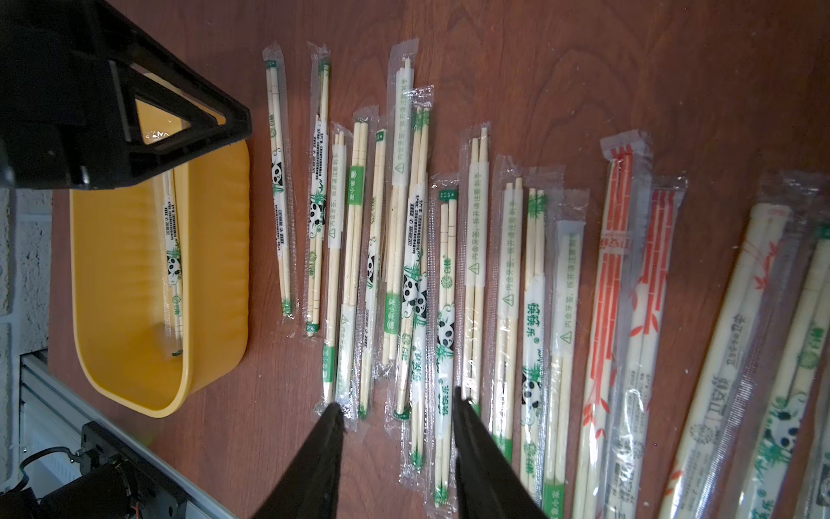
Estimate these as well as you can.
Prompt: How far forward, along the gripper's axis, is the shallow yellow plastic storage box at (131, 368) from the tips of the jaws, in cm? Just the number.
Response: 13.5

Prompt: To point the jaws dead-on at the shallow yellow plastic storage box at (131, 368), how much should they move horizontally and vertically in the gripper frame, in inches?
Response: left 10.1 and down 4.8

